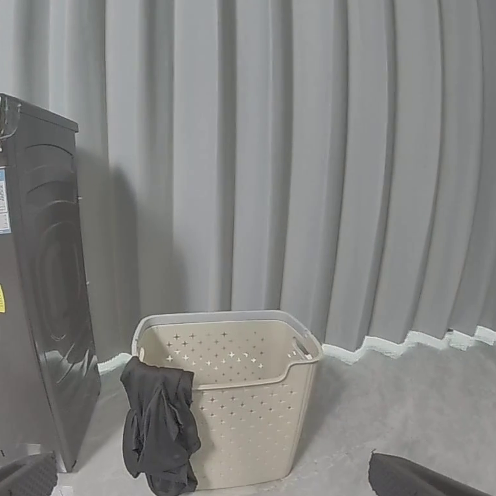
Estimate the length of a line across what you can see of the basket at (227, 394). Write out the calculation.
Physical size ~ 43.0 cm
Endpoints: (225, 313), (230, 487)
Size in the image = sqrt((230 - 225)**2 + (487 - 313)**2) = 174 px
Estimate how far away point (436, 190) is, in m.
1.102
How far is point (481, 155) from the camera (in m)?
1.071
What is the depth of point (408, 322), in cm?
129.6
